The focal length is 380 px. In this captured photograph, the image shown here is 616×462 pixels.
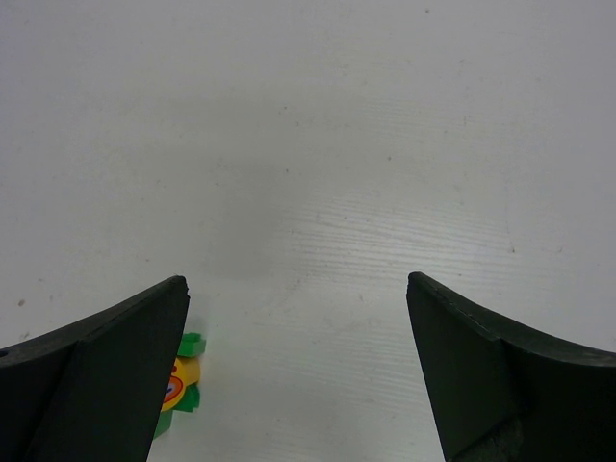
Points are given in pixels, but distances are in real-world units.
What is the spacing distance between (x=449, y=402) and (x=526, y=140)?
0.965 ft

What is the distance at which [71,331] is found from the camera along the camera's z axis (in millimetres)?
92

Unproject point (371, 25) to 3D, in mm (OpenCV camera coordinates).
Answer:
(57, -195, 353)

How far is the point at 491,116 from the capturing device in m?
0.330

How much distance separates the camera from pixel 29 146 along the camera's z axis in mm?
335

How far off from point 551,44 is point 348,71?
18.7 cm

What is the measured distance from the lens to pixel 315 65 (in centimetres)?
34.5

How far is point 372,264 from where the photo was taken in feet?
0.997

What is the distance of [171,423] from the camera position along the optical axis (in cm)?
28.1

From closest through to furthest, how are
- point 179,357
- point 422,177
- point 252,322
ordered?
point 179,357 → point 252,322 → point 422,177

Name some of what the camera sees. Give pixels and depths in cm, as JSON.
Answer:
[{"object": "white table", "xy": [318, 144], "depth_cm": 32.8}]

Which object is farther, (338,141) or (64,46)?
(64,46)

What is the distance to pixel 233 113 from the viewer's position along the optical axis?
337 millimetres

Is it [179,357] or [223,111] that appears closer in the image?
[179,357]

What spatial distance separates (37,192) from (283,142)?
0.218 metres

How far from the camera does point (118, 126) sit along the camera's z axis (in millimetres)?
337

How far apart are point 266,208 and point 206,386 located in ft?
0.479

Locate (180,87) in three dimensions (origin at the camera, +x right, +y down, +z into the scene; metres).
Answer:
(-0.118, -0.134, 0.344)
